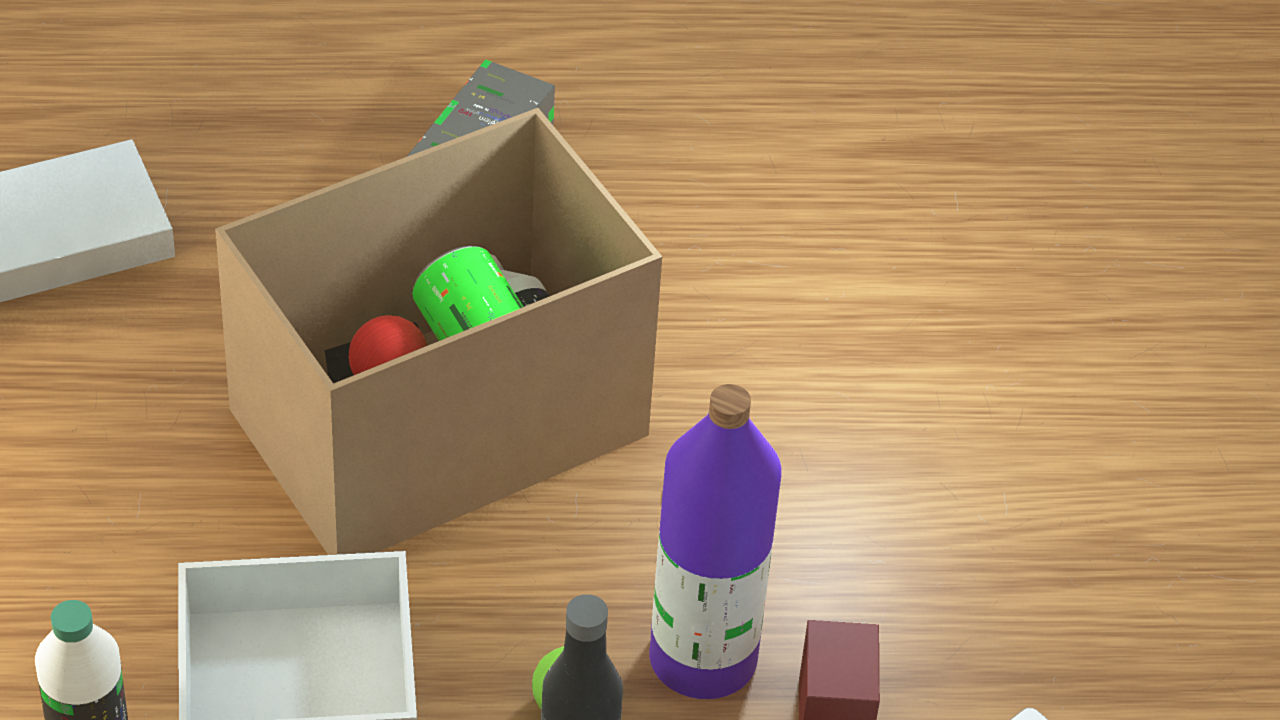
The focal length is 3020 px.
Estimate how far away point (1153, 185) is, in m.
2.833
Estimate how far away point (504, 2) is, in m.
2.964
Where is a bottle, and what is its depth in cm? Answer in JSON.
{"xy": [79, 668], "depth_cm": 223.6}
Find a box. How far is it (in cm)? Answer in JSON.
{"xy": [839, 671], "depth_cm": 233.7}
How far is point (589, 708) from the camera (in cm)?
221.5
